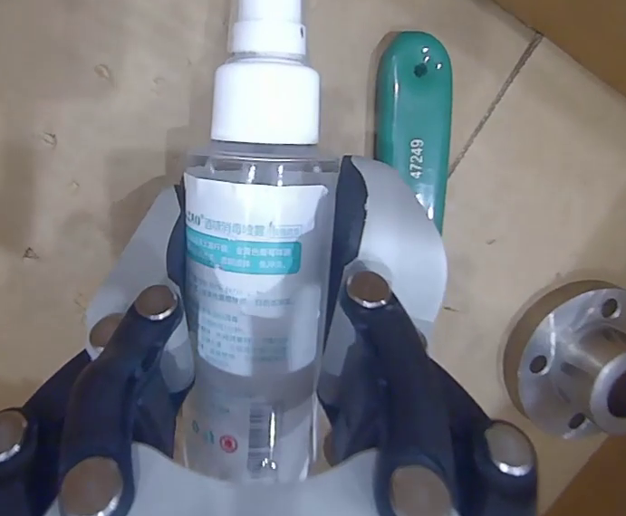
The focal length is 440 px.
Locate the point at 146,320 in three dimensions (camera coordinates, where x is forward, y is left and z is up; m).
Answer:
(0.088, 0.035, -0.013)

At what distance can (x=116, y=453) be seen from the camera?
6.6 cm

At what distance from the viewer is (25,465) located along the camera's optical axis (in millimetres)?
65

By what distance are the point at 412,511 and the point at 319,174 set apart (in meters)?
0.08

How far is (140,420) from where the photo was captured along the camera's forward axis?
78 mm

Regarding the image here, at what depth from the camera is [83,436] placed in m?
0.07

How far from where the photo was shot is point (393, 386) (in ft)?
0.26

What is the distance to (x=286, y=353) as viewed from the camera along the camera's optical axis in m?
0.12

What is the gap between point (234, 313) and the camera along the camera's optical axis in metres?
0.12

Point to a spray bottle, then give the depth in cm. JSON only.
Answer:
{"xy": [255, 297], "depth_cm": 11.4}

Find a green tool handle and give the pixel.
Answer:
(418,125)

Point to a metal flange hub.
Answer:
(596, 368)

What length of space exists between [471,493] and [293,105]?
0.290ft

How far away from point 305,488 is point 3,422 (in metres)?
0.05

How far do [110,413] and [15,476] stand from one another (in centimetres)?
1.5

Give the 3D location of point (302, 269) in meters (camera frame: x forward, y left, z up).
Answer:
(0.116, 0.004, -0.003)

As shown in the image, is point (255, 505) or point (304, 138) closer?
point (255, 505)

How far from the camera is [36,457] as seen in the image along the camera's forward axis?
6.8cm
